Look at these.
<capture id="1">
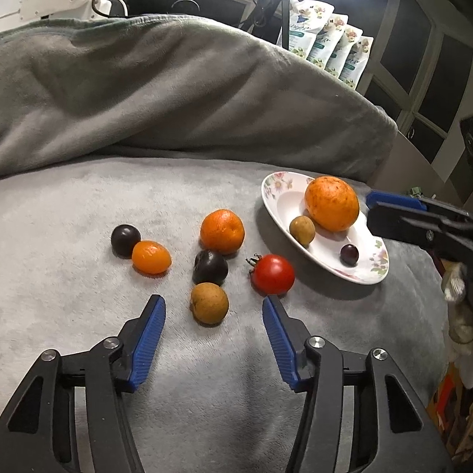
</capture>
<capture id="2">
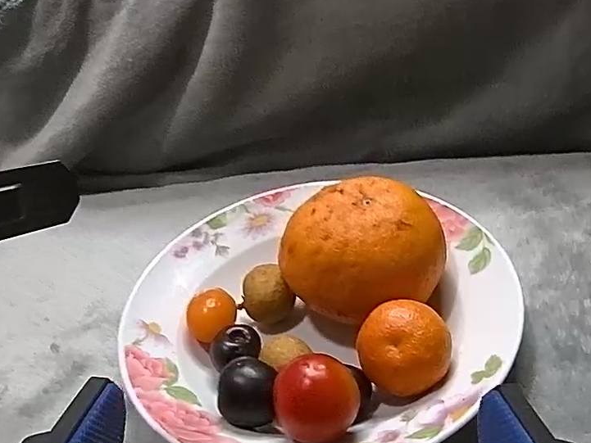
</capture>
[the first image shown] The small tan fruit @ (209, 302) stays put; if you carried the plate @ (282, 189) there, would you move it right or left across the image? Left
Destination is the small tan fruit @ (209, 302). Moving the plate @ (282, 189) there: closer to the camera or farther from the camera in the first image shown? Closer
